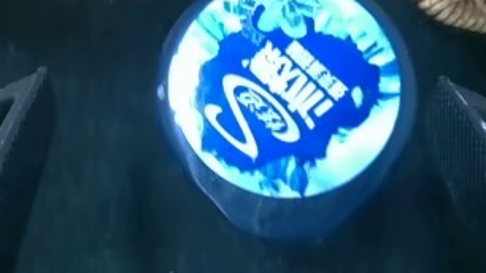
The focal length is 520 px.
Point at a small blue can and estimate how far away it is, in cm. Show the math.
Location: (288, 91)
Edges: (193, 176), (385, 15)
Size in the image = sqrt((385 - 193)^2 + (176 - 15)^2) = 251 px
Real size: about 4.3 cm
Depth = focal length * real size / size in the image = 520 * 4.3 / 251 = 8.9 cm
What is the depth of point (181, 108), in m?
0.088
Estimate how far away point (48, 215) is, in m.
0.171
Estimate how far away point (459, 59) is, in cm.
16.7
